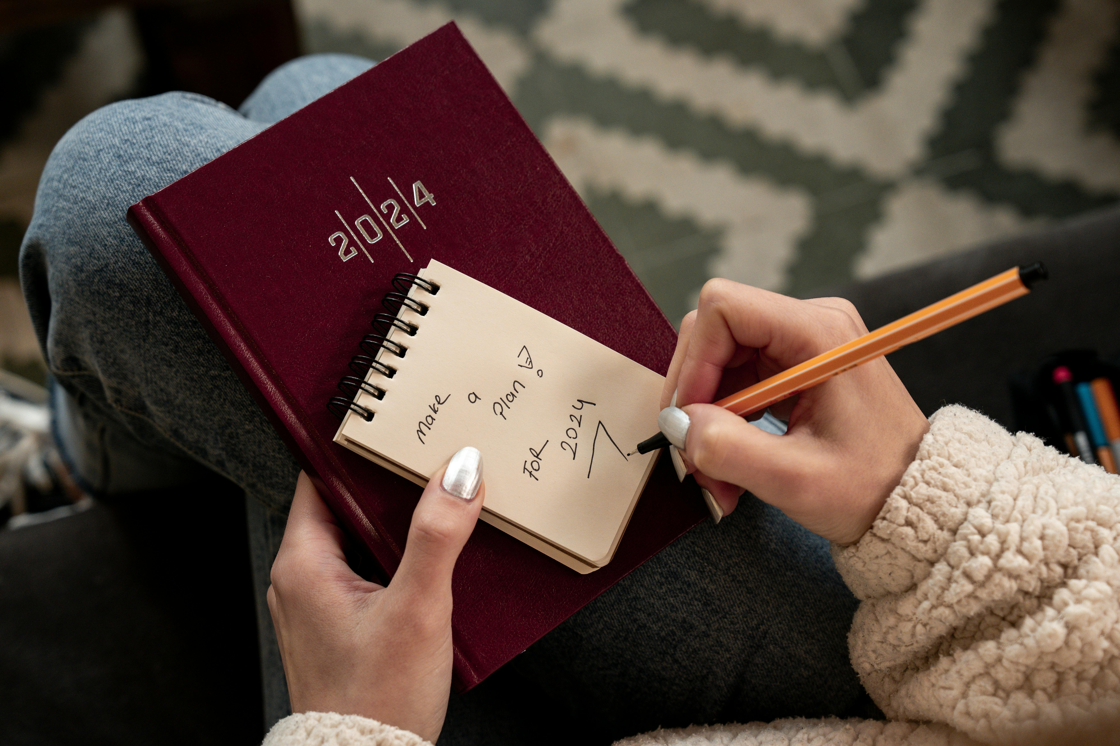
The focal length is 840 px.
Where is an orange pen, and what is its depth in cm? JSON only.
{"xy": [876, 342], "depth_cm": 27.5}
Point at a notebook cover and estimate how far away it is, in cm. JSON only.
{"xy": [334, 301], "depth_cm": 31.0}
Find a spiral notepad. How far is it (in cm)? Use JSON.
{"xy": [504, 409], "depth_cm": 30.9}
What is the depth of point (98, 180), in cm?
34.0
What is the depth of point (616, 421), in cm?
31.7
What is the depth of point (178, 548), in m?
0.410
